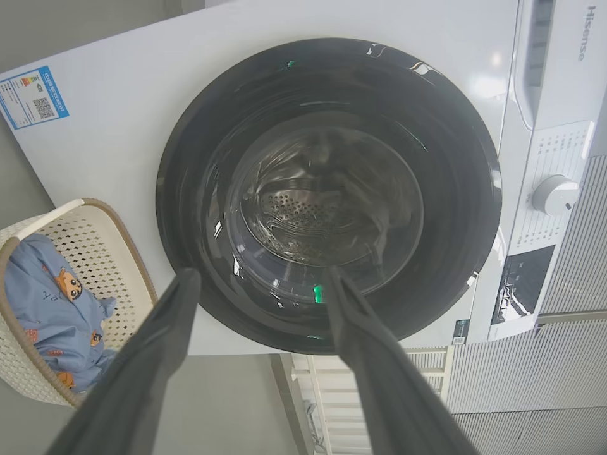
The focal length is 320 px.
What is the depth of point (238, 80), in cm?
35.6
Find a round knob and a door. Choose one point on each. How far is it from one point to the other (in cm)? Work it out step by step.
Round knob: pixel (554, 194), depth ≈ 41.7 cm
Door: pixel (193, 164), depth ≈ 40.8 cm
Gap in the image plane ≈ 48.9 cm
Depth gap = 41.7 − 40.8 = 0.9 cm
Straight-line distance = √(gap in the image plane² + depth gap²) = √(48.9² + 0.9²) = 48.9 cm
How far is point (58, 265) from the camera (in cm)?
45.9
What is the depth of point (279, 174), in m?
0.489
